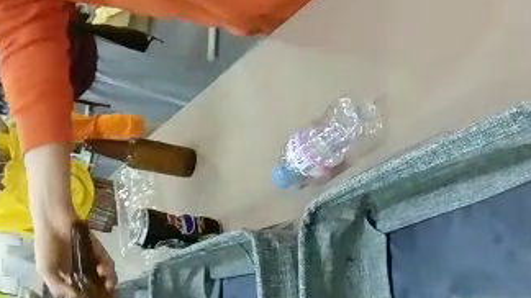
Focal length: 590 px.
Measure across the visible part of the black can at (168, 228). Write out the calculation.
Actual size ~ 14.0 cm
Endpoints: (131, 228), (222, 228)
Apparent size = 222 - 131 = 91 px
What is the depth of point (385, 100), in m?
0.610
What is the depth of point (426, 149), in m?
0.436
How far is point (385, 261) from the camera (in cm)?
55.2
